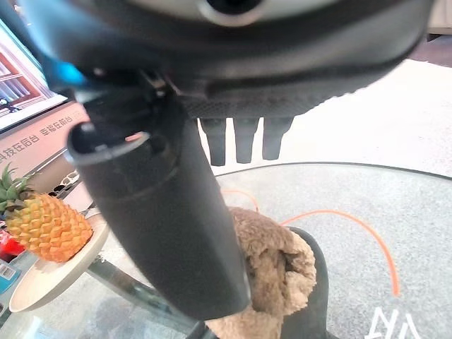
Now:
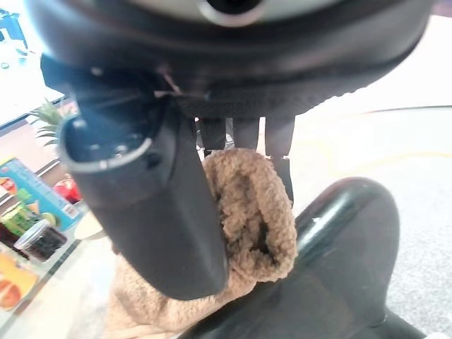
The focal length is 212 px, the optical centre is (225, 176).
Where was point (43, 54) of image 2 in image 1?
on the gripper
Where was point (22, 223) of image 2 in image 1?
out of view
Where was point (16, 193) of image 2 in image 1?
out of view
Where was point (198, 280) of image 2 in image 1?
moved
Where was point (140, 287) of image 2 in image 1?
out of view
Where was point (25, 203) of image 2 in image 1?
out of view
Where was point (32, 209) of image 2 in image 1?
out of view
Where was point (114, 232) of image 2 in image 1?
on the gripper
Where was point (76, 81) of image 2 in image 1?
on the gripper
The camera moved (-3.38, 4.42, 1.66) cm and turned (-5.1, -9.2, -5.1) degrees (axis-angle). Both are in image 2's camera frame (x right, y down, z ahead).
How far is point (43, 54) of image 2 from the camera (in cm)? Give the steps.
Same point in image 1: it moves with the camera, so can't triangulate
Depth ≈ 5.0 cm
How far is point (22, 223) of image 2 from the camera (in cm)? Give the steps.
Same point in image 1: out of view, so can't triangulate
Depth ≈ 47.2 cm
